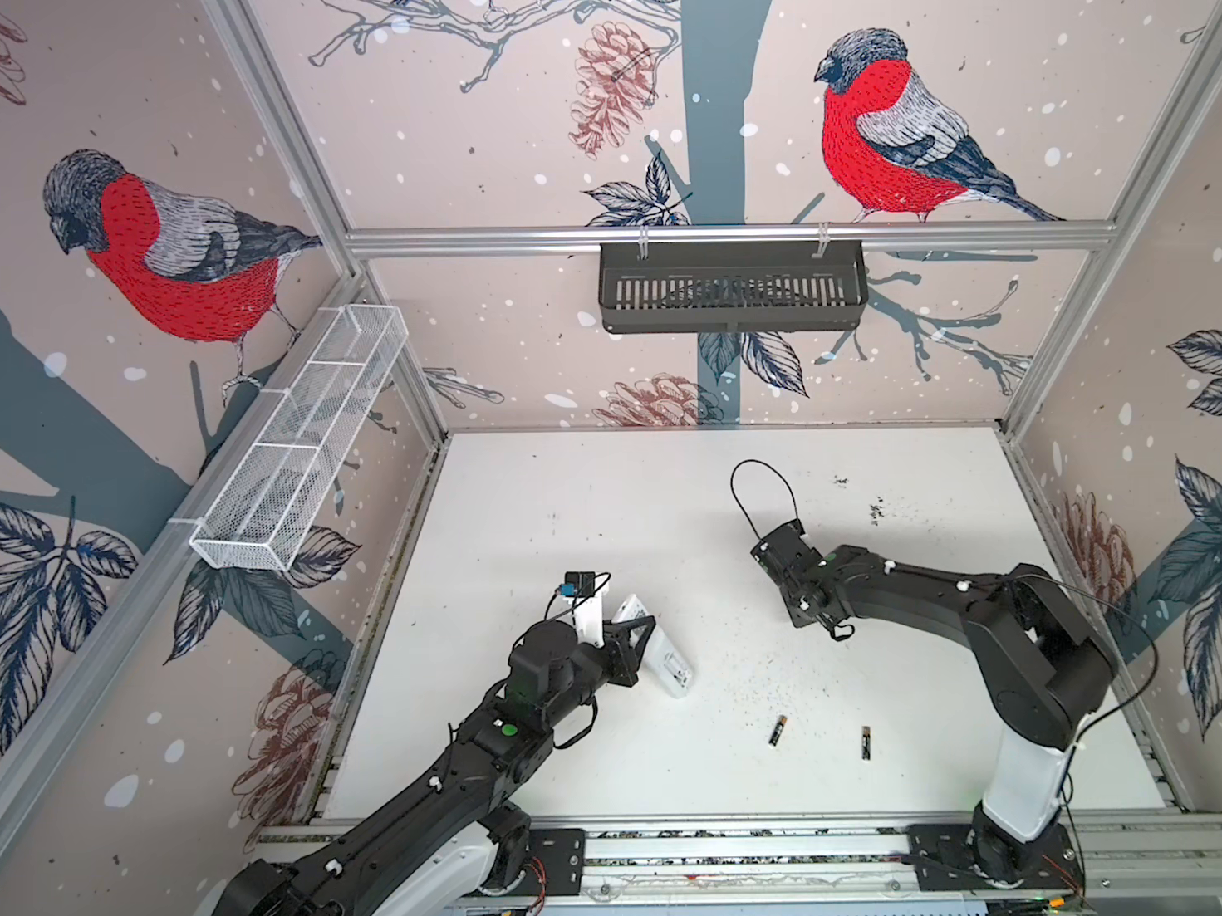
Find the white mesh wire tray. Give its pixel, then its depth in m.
(305, 431), 0.818 m
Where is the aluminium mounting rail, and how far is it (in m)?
(758, 859), 0.759 m
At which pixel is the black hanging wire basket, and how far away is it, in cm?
(649, 288), 97.9 cm
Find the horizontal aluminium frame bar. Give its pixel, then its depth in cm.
(635, 236), 93.5 cm
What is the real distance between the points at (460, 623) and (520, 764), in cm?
42.8
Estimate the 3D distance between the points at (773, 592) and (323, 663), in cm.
71.0
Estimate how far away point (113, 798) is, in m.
0.592
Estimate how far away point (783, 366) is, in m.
1.201
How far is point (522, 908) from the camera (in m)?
0.723
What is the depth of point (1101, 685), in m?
0.504
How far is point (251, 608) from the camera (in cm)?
78.3
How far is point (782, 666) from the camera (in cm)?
92.1
